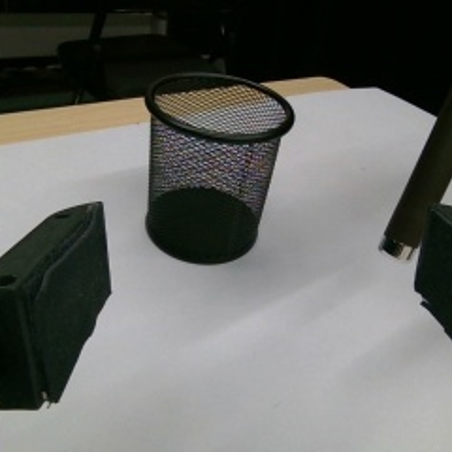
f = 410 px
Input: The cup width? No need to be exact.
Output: 8 cm
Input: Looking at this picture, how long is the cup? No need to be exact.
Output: 13 cm
